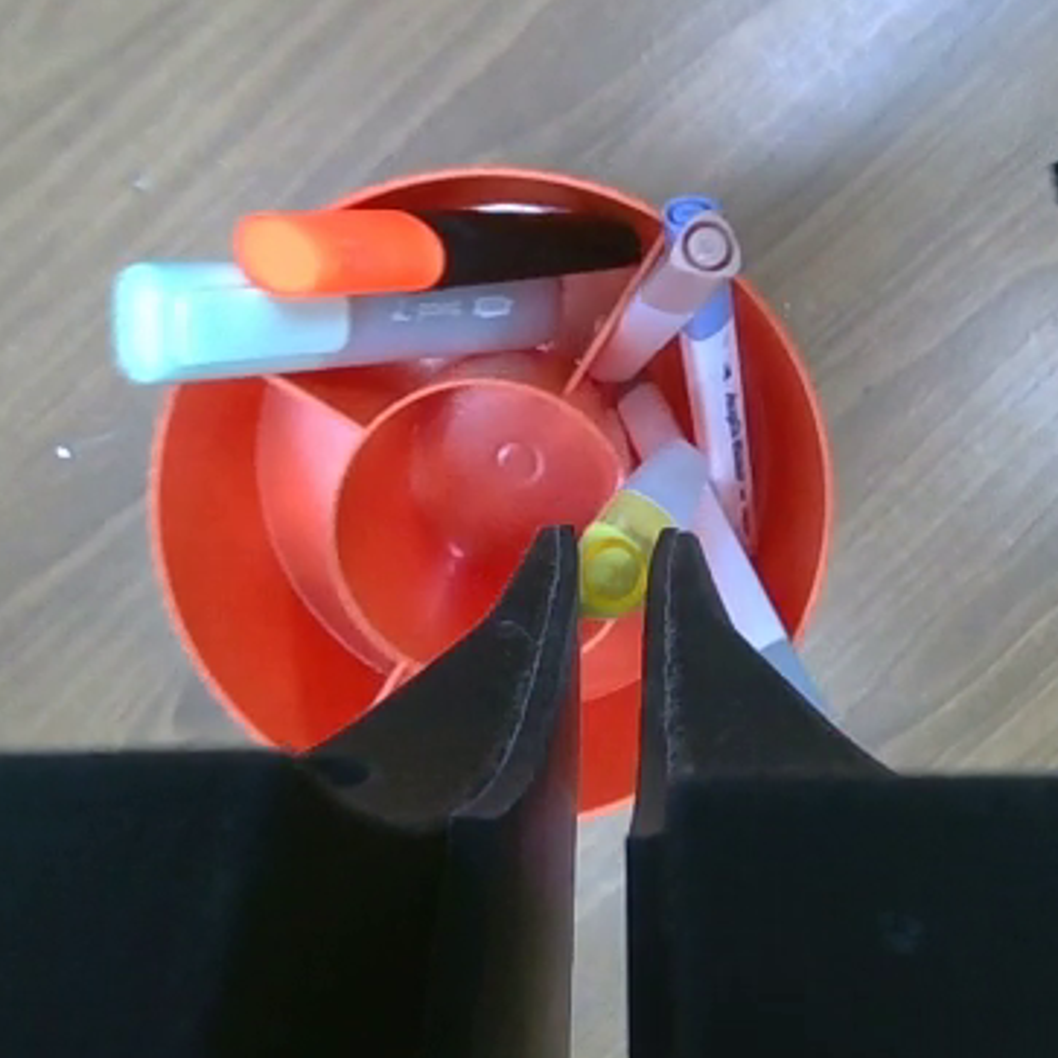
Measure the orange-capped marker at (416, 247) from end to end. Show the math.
Physical size ≈ 8.6 cm
Edges: (237, 258), (633, 235)
Size in the image = √((633 - 237)² + (258 - 235)²) = 397 px
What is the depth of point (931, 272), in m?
0.349
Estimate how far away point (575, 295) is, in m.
0.301
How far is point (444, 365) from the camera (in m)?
0.278
